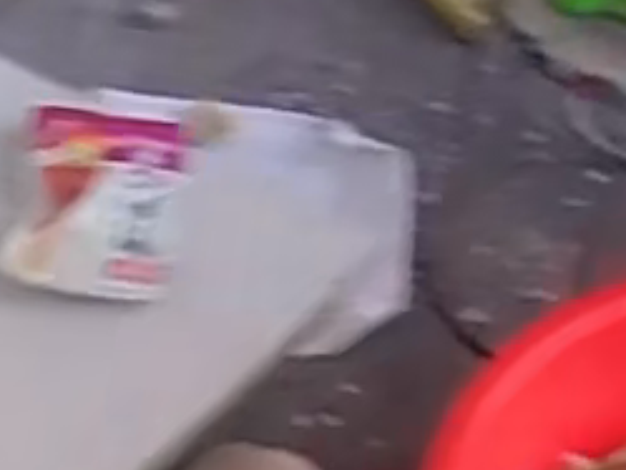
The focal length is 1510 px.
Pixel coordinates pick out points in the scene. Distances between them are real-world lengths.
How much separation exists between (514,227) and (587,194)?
0.293 feet

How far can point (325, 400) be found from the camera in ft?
4.242

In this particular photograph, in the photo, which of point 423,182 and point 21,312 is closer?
point 21,312

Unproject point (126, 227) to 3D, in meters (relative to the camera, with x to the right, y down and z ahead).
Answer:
(-0.087, -0.003, 0.703)

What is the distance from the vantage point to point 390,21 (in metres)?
1.747

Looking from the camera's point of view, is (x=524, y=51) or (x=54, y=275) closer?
(x=54, y=275)

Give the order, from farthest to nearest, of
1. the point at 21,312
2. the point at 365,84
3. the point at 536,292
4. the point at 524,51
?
the point at 365,84 > the point at 536,292 > the point at 524,51 > the point at 21,312

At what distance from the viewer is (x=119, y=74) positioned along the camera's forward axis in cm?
165.6

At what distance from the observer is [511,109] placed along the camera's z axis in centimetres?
159.5

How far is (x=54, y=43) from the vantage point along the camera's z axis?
1656 mm

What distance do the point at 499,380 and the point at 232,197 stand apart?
1.735ft

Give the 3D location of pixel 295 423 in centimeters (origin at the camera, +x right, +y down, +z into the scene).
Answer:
(-1.6, 15.8, 128.0)

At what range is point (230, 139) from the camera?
5.162ft

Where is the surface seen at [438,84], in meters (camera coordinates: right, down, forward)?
(0.131, -0.160, 1.628)

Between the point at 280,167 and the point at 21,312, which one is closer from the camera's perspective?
the point at 21,312

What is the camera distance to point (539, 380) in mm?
1100

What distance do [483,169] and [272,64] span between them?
0.261 m

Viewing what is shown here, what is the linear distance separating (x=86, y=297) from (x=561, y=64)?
62.9cm

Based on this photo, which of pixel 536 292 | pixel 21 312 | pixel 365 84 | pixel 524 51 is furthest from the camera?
pixel 365 84

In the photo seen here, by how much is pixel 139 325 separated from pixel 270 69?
39.25 inches

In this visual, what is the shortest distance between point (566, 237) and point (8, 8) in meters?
0.667

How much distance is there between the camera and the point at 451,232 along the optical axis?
1.500 meters

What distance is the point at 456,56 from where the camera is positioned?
1.642 m
